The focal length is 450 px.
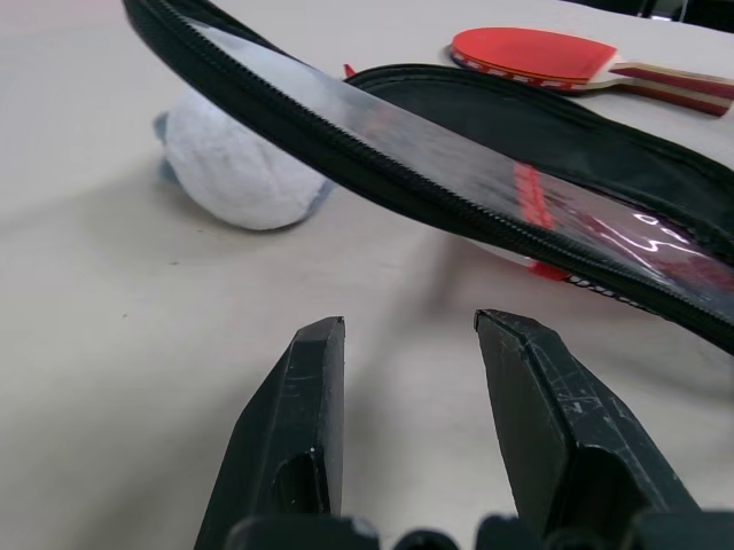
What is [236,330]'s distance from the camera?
162mm

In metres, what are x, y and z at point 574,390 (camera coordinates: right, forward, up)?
(0.032, 0.070, -0.018)

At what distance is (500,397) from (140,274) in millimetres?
147

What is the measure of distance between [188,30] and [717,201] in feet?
0.871

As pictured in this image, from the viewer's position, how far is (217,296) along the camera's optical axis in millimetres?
173

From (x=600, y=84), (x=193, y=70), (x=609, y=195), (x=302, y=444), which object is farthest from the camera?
(x=600, y=84)

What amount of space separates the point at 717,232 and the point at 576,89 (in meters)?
0.171

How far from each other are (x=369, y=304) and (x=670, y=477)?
0.125 metres

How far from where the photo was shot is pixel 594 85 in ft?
1.113

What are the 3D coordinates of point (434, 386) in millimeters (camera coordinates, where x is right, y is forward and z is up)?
(23, 153, -37)

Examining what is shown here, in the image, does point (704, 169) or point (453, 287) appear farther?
point (704, 169)

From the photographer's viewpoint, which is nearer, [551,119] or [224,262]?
[224,262]

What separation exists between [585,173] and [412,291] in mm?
136

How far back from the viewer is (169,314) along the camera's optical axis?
16.4cm

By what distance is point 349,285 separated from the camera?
0.182 meters

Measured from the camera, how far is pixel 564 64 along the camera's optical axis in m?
0.360

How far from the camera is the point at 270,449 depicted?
63 millimetres

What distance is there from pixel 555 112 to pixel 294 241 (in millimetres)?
211

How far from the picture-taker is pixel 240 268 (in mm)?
183

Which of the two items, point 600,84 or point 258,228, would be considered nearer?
point 258,228

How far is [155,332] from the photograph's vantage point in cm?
15.8

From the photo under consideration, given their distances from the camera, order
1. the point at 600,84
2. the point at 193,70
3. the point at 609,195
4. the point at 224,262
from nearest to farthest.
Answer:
1. the point at 193,70
2. the point at 224,262
3. the point at 609,195
4. the point at 600,84

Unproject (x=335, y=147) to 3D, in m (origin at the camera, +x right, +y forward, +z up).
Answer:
(-0.007, 0.095, 0.028)
